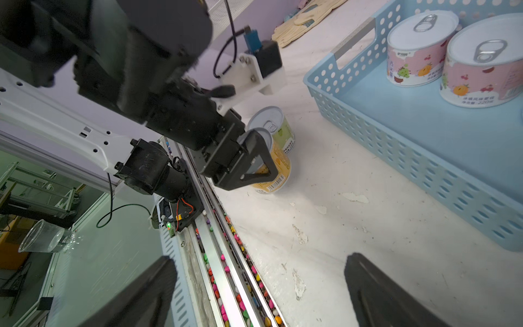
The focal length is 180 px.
The green-labelled can at (271, 119) — depth? A rough figure will do.
Answer:
about 33 cm
What forward distance along the tool axis separates the fingertips from the bead-filled rail at (226, 255)? A rough figure will do.
Answer:
about 15 cm
Lateral shift needed to align the end effector with the bead-filled rail at (226, 255)? A rough figure will do.
Answer:
left by 5 cm
Could you work out how far sideways the hand has to go to line up with the green-labelled can at (271, 119)? A rough figure will do.
Answer:
right by 2 cm
